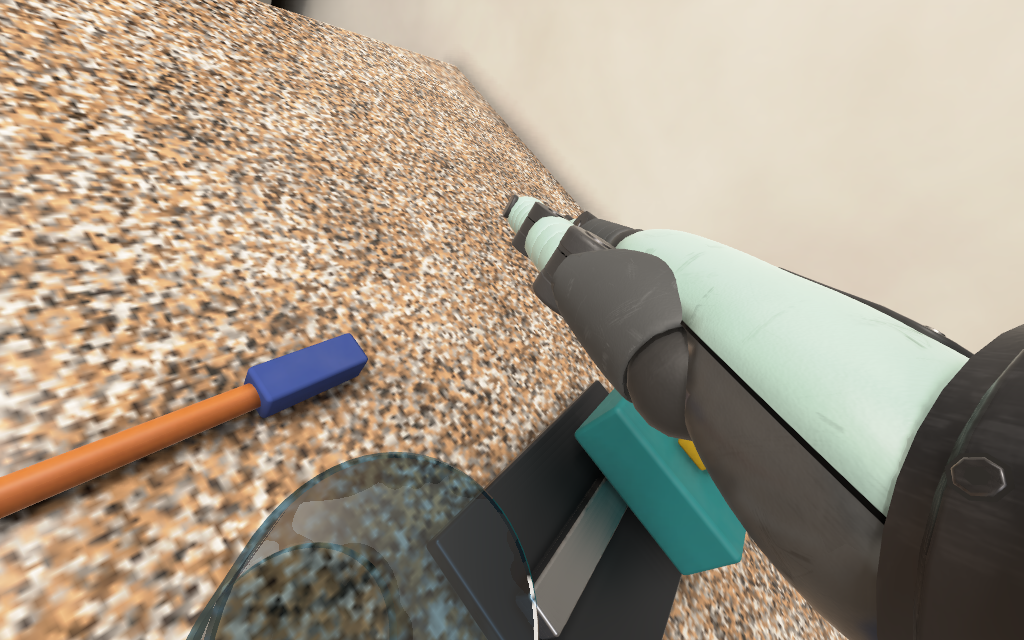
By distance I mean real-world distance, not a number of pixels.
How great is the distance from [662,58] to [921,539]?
2.546 ft

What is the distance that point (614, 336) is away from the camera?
0.083 metres

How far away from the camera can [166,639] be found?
0.585 feet

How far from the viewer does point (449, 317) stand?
40.0cm

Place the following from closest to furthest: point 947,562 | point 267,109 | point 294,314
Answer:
point 947,562
point 294,314
point 267,109

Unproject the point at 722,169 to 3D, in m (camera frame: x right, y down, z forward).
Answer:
(0.332, -0.237, 0.643)

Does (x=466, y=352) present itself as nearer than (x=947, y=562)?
No

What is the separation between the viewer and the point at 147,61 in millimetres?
370

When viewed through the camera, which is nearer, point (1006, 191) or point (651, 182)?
point (1006, 191)

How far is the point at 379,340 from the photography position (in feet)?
1.103

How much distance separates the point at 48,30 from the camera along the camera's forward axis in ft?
1.079

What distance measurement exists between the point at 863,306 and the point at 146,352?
1.048 ft

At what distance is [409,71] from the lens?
70.1 cm

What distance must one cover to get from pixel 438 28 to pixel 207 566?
98.7 centimetres

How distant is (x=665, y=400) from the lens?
0.073m

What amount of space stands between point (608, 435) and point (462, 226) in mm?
311

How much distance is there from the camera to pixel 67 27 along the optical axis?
0.341 m

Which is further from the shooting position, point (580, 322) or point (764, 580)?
point (764, 580)

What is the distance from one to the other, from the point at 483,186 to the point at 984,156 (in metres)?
0.621

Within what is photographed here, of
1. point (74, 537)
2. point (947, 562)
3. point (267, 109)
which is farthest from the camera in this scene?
point (267, 109)

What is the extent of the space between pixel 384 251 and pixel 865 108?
64.0 centimetres

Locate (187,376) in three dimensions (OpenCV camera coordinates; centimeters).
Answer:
(-19.3, 3.4, 24.2)

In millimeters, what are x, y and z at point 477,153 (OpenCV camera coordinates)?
(-56, -271, 663)
